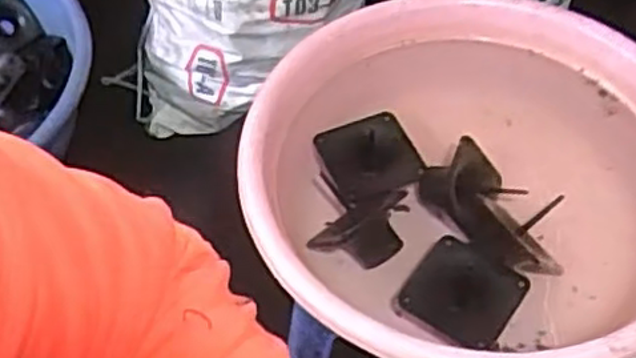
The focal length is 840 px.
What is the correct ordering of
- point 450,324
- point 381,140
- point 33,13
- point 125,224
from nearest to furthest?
1. point 125,224
2. point 450,324
3. point 381,140
4. point 33,13

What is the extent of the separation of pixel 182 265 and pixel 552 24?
2.207ft

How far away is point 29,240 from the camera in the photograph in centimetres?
24.2

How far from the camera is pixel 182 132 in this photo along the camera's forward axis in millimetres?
1543

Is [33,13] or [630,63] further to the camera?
[33,13]

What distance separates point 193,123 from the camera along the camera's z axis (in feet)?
5.006

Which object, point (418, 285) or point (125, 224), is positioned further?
point (418, 285)

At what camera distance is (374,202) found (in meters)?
0.801

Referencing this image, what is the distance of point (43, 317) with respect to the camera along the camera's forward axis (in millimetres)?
240

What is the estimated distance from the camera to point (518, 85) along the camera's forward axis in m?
0.893

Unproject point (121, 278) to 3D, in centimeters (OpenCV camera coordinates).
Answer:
(-6.6, 3.4, 28.0)

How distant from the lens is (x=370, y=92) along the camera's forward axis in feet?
2.914

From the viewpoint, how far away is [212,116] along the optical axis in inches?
59.07

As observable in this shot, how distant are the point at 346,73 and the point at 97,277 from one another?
0.638 m

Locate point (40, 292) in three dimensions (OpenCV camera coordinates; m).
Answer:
(-0.080, 0.033, 0.241)

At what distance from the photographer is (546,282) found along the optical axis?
0.778m

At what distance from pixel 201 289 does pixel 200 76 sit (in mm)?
1169

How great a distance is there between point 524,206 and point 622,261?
0.105m

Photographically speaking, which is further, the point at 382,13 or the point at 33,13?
the point at 33,13

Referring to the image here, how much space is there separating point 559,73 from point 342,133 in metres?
0.238

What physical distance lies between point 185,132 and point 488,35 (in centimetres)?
77.5

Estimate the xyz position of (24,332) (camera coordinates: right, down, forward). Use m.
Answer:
(-0.082, 0.043, 0.233)

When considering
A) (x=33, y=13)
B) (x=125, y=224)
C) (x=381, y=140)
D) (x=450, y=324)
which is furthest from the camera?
(x=33, y=13)
